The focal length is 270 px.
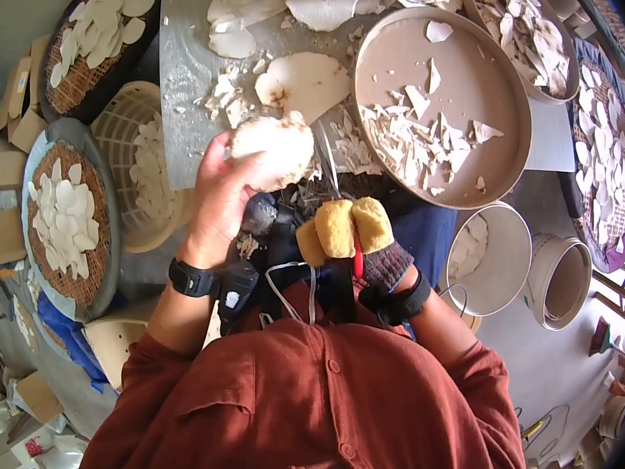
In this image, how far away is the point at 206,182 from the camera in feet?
0.868

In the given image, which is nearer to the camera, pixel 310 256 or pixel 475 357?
pixel 475 357

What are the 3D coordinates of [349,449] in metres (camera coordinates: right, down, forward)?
(0.035, 0.148, 0.145)

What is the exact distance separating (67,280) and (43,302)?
65.9 cm

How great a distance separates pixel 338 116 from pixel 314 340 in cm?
30.7

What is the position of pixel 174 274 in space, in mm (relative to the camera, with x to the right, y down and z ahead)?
(-146, 45, 264)

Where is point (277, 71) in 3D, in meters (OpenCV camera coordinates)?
(-0.042, -0.246, 0.357)

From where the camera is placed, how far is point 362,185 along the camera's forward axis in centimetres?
62.1

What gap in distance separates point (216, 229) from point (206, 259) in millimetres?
36

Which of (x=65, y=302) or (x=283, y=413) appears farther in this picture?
(x=65, y=302)

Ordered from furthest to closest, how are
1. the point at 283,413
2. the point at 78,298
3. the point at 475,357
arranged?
the point at 78,298, the point at 475,357, the point at 283,413

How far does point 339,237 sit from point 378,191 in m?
0.393

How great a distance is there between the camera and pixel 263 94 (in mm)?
374

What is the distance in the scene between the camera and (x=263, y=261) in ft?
1.411

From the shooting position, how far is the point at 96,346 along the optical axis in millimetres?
759

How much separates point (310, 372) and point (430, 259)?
0.282 m

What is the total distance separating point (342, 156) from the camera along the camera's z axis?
0.393 metres

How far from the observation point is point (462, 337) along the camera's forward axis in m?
0.281

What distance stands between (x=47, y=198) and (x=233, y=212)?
3.288 feet

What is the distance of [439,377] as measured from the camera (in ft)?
0.638

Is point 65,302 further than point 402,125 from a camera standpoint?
Yes

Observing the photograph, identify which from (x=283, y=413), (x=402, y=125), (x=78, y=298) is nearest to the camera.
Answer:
(x=283, y=413)

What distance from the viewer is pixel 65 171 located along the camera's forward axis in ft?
2.301
